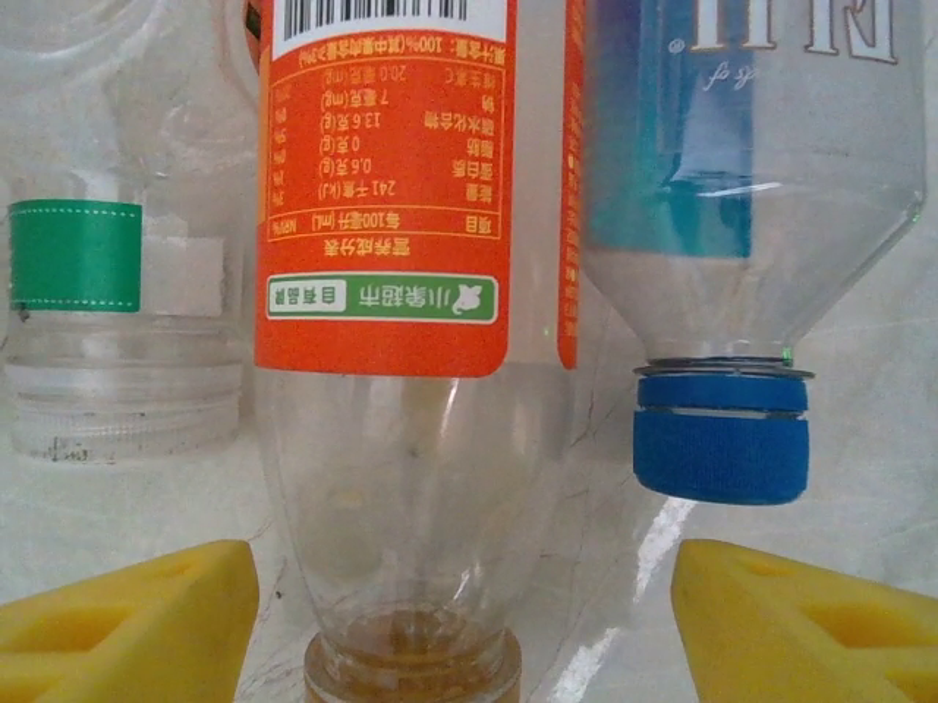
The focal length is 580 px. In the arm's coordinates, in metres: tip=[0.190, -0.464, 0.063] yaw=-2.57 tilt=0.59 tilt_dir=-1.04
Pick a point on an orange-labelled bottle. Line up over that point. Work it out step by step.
Orange-labelled bottle: at (389, 220)
Where the gripper would land: (465, 570)
Offset right in the picture: about -0.011 m
Offset up in the picture: about 0.052 m
Picture right, in the arm's axes = (cos(yaw), sin(yaw)) = (cos(-2.57), sin(-2.57)) = (-0.841, -0.541)
Picture up, in the arm's axes = (-sin(yaw), cos(yaw)) = (0.541, -0.841)
Move = offset right * picture right + offset up * picture up = -0.011 * (-0.841, -0.541) + 0.052 * (0.541, -0.841) = (0.037, -0.038) m
Target = tip + move = (0.190, -0.464) + (0.037, -0.038) = (0.227, -0.502) m
Length of the move = sqrt(0.037^2 + (-0.038)^2) = 0.053 m
Lined up before the move (within 0.02 m)? 0.053 >= 0.02, so no
